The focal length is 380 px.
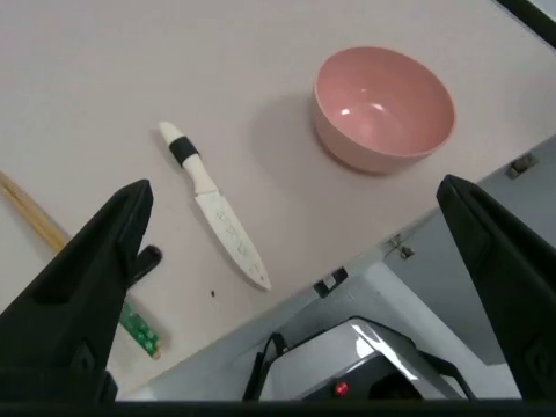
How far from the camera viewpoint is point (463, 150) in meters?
0.469

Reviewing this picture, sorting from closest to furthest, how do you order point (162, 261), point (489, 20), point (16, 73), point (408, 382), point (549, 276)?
point (549, 276), point (162, 261), point (16, 73), point (489, 20), point (408, 382)

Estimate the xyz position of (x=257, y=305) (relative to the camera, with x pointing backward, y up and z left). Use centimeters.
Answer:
(-33.8, -8.6, 1.8)

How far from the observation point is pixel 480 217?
107 mm

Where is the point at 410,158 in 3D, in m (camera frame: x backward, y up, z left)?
(-0.354, 0.047, -0.122)

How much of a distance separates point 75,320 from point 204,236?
286mm

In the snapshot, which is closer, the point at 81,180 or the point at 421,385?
the point at 81,180

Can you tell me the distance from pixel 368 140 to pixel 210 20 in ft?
0.902

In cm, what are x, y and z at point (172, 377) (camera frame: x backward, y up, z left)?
(-30.6, -13.7, 8.6)

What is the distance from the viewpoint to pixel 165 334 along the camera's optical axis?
0.314 m

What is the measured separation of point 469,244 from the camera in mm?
111

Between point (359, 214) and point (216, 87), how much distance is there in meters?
0.229

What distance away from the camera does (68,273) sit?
90 mm

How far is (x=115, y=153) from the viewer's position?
39.3 centimetres

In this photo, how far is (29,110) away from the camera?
40.4cm

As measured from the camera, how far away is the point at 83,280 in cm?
8.6

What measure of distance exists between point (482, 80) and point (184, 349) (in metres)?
0.526

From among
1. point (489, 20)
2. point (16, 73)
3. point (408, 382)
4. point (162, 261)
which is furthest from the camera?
point (408, 382)

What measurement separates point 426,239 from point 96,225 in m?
0.933

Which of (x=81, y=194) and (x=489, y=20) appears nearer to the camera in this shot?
(x=81, y=194)

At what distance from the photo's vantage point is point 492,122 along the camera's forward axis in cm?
50.2

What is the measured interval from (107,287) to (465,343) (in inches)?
46.55
